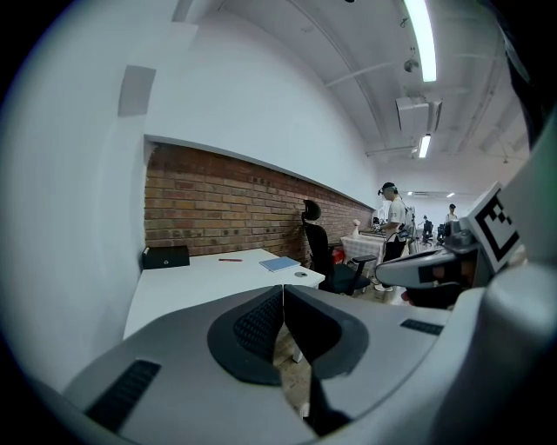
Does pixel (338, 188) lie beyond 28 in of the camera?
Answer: Yes.
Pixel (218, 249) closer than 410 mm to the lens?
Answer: No.
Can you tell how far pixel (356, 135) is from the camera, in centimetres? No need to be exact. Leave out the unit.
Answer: 236
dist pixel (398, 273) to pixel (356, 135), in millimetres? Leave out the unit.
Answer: 3325
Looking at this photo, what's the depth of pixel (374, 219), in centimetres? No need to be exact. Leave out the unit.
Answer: 399
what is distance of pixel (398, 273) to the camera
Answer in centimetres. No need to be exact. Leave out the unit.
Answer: 12
